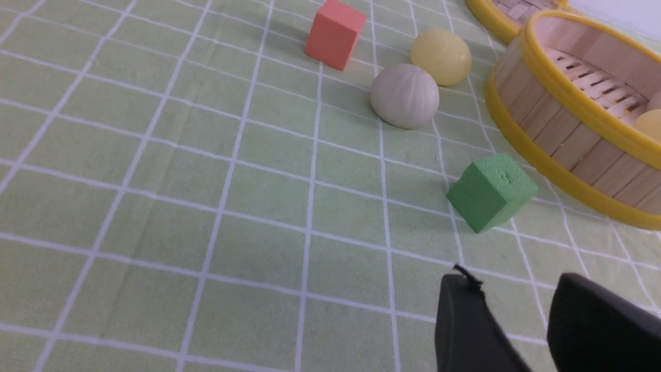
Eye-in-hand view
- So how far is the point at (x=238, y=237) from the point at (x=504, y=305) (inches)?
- They're about 6.0in apart.
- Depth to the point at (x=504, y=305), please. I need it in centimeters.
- 26.5cm, roughly.
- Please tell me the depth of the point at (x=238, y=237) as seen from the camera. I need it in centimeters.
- Close to 23.6cm.
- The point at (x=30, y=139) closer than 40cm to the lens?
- yes
